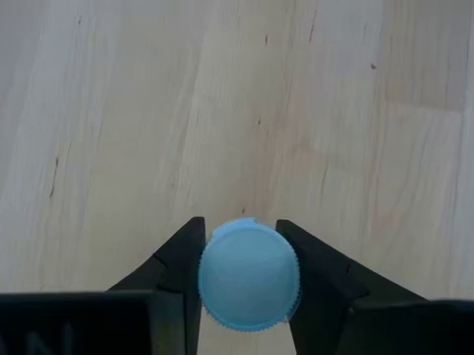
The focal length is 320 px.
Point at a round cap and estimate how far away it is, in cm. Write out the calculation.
Position in the image: (249, 286)
Edge pixels: (249, 218), (249, 330)
Size in the image = 330 − 218 = 112 px
Real size ≈ 2.8 cm
Distance from the camera = focal length × real size / size in the image = 320 × 2.8 / 112 = 8.0 cm
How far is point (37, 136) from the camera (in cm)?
17.4
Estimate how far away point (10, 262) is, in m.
0.167
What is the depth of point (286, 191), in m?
0.164
